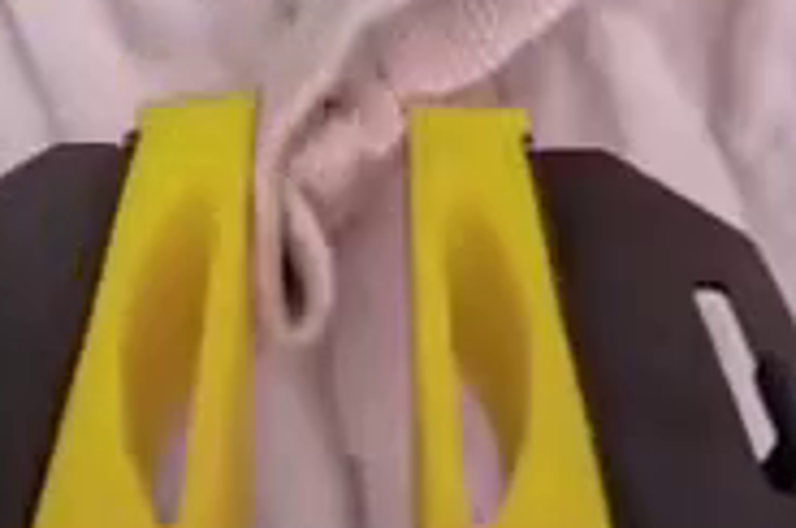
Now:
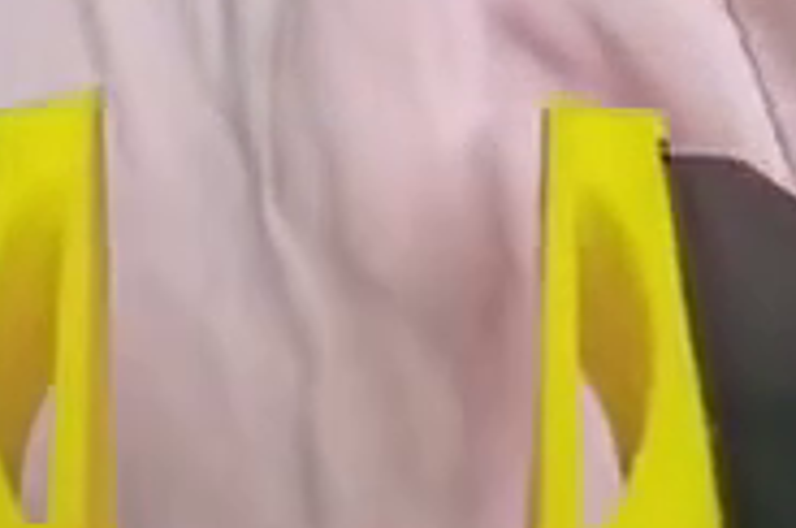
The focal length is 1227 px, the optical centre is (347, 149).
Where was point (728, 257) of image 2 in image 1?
moved
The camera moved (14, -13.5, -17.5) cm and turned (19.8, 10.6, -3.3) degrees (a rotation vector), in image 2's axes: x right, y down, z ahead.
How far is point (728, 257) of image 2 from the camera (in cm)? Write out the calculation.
Same point in image 1: it moved, so can't triangulate
Depth ≈ 9.7 cm
